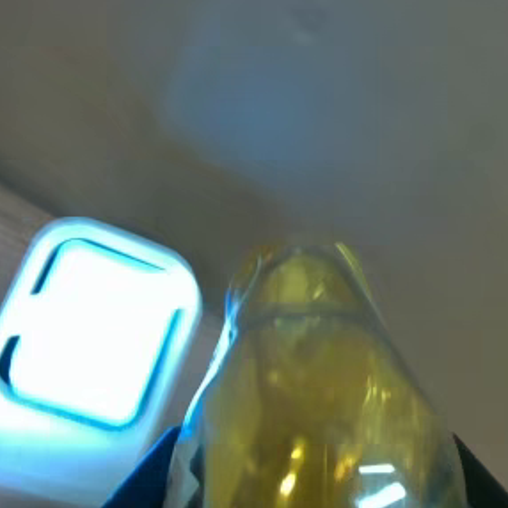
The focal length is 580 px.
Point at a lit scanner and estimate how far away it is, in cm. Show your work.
Location: (79, 368)
Edges: (21, 493), (133, 235)
Span in pixels = √((133 − 21)² + (493 − 235)²) = 281 px
Actual span ≈ 14.9 cm
Distance = focal length × actual span / span in pixels = 580 × 14.9 / 281 = 30.8 cm
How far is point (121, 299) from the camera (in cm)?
29.6
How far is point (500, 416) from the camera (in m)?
0.42
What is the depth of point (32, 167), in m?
0.38
